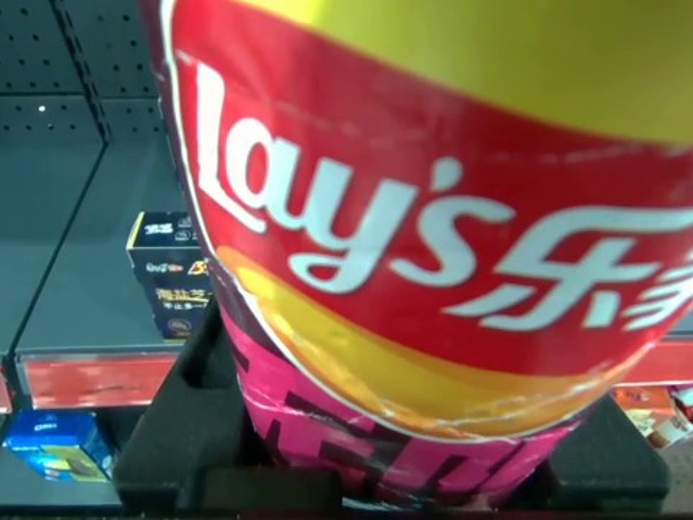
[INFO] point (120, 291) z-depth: 39.8 cm.
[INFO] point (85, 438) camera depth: 60.6 cm.
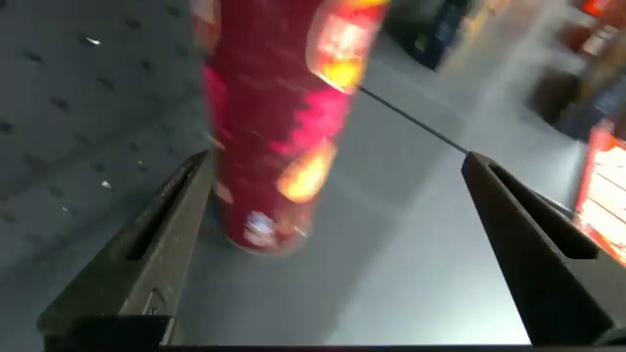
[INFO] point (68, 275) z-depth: 18.9 cm.
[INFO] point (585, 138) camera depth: 36.2 cm.
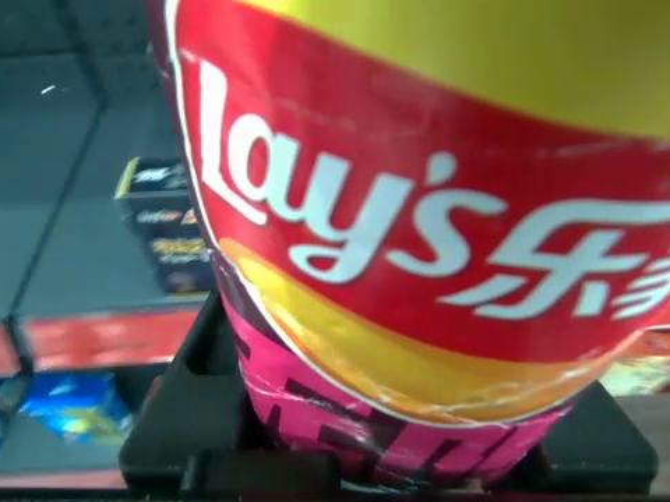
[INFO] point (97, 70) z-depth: 49.4 cm.
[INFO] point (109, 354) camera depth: 35.4 cm.
